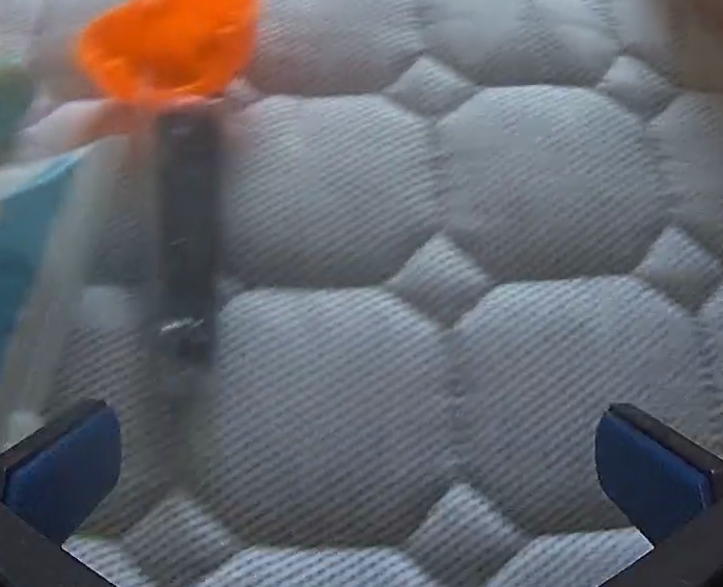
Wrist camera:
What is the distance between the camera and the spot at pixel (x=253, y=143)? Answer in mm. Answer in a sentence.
From where the picture was taken, the spot at pixel (x=253, y=143) is about 233 mm away.
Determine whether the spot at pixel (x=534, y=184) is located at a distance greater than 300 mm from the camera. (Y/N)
N.
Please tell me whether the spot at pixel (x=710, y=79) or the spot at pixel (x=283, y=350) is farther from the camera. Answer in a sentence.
Between the spot at pixel (x=283, y=350) and the spot at pixel (x=710, y=79), the one that lies farther from the camera is the spot at pixel (x=710, y=79).
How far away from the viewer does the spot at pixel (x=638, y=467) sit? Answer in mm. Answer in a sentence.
From where the picture was taken, the spot at pixel (x=638, y=467) is about 124 mm away.
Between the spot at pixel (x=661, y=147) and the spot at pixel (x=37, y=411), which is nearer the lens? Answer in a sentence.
Of the spot at pixel (x=37, y=411) and the spot at pixel (x=661, y=147), the shallower in depth is the spot at pixel (x=37, y=411).
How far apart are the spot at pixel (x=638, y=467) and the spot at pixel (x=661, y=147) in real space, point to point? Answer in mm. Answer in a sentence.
The vector from the spot at pixel (x=638, y=467) to the spot at pixel (x=661, y=147) has a length of 140 mm.
